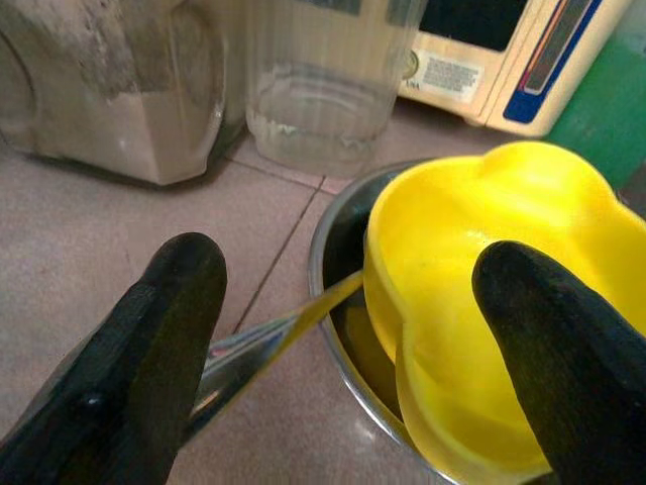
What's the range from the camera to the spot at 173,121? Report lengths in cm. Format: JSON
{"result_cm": 17.4}
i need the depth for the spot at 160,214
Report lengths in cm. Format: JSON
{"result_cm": 21.1}
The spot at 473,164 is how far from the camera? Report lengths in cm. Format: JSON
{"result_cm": 18.3}
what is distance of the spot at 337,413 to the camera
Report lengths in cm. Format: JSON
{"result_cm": 15.2}
